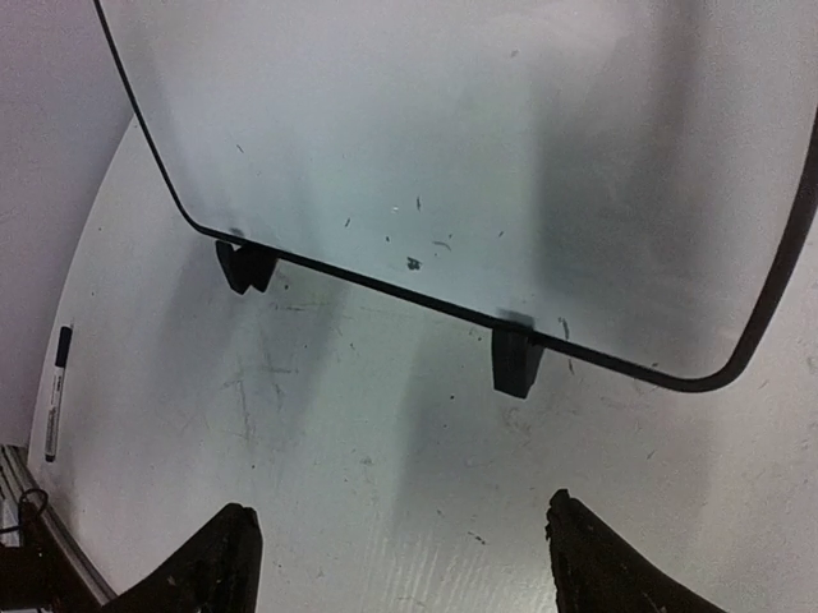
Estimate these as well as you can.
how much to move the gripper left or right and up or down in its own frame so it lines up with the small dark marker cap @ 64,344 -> left 35.1 centimeters and down 10.9 centimeters
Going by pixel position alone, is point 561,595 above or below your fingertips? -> below
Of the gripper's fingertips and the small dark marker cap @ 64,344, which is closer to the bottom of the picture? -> the gripper's fingertips
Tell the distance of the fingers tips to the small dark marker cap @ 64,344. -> 44.5 centimeters
